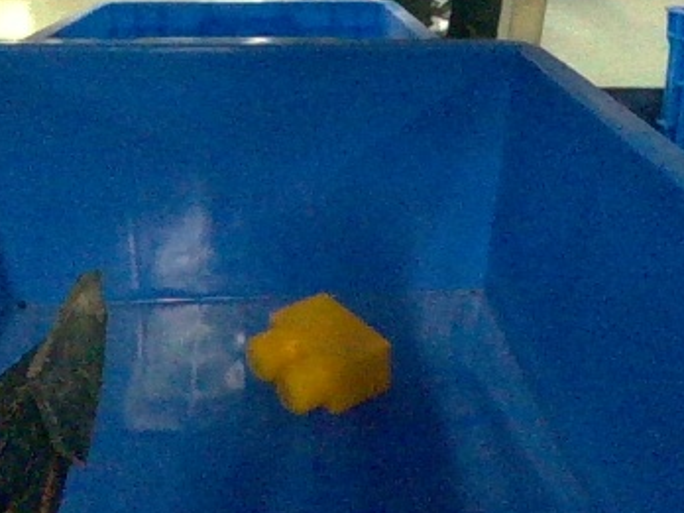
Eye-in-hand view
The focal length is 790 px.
Up or down in the image to point at the deep blue bin at column 559, row 468?
down

What's the fingertip-to-target distance if the target is the orange-yellow block, in centimeters? Leave out the unit.
32.4

Tell me whether the jaws would still fall short of the deep blue bin at column 559, row 468 once pushed 40 centimeters along their axis.
No.

